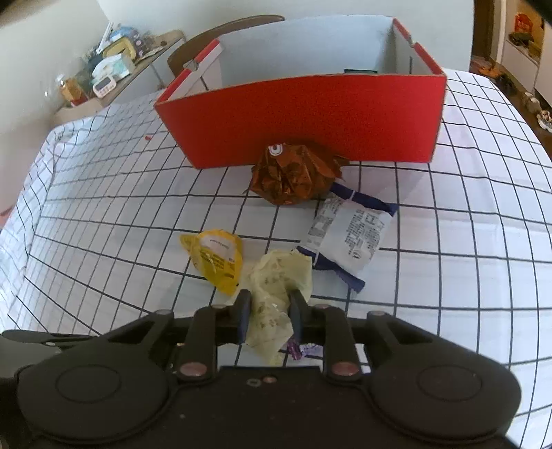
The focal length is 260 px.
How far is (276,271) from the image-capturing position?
0.146 m

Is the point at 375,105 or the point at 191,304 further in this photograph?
the point at 191,304

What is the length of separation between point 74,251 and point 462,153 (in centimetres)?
55.3

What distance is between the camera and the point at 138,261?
0.268m

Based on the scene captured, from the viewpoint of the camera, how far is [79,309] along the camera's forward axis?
0.259m

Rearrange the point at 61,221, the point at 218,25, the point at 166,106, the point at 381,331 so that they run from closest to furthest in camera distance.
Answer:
1. the point at 381,331
2. the point at 166,106
3. the point at 61,221
4. the point at 218,25

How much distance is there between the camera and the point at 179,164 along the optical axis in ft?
1.102

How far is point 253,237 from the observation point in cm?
24.4

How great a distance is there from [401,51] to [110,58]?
3.092 ft

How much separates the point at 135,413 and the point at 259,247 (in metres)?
0.201

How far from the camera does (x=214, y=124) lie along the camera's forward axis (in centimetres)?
23.8

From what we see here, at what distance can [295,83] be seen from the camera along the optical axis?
0.590ft

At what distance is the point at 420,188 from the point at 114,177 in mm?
451

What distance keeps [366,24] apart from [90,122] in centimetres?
74.5

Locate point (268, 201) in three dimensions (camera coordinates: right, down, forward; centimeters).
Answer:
(-0.3, -3.4, 26.0)

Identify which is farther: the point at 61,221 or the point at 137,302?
the point at 61,221

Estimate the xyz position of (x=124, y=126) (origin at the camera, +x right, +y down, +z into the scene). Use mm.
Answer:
(-339, -250, 484)

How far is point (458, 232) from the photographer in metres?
0.189

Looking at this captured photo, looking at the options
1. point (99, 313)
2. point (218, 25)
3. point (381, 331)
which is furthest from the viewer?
point (218, 25)

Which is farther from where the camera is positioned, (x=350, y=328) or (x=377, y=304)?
(x=377, y=304)

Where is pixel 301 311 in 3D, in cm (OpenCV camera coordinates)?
(1.2, 3.1, 10.1)

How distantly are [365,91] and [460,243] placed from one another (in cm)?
15.4

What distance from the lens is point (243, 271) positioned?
229 millimetres
